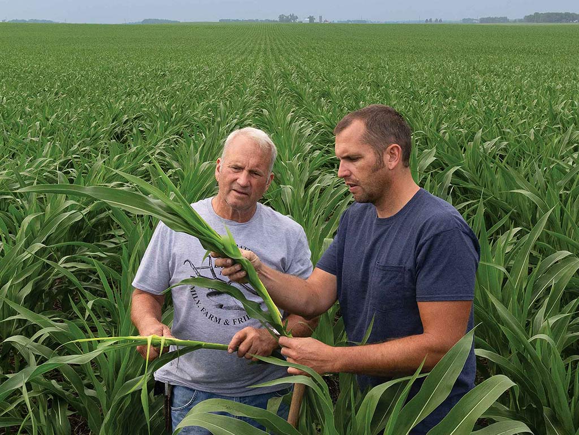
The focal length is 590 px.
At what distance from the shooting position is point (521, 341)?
6.35 feet

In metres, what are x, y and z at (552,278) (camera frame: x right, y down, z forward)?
(1.09, 0.25, 2.46)

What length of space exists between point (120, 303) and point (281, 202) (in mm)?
1738

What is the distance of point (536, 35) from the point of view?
46.7 meters

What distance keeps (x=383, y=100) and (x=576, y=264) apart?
22.7 feet

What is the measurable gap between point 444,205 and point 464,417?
0.60m

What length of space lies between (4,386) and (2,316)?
0.97 metres

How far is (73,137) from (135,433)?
181 inches

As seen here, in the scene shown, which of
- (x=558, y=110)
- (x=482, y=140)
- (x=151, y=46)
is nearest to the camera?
(x=482, y=140)

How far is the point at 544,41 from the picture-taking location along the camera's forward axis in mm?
38125

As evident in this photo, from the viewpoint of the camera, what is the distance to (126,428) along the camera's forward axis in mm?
1992

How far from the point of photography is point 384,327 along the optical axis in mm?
1694

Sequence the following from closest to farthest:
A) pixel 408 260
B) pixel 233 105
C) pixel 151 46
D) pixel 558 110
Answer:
pixel 408 260 < pixel 558 110 < pixel 233 105 < pixel 151 46

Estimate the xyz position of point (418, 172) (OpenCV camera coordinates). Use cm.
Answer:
(86, -30, 394)

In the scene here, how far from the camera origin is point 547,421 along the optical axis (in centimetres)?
181

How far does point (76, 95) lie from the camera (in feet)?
34.4

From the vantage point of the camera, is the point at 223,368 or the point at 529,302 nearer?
the point at 223,368

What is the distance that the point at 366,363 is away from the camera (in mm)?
1515

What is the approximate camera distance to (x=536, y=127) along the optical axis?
627 centimetres

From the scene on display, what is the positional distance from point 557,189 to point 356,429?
2.88 m

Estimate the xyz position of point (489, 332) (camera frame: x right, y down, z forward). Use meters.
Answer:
(0.84, 0.48, 2.47)

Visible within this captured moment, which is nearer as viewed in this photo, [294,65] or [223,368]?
[223,368]

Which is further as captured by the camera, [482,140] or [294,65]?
[294,65]
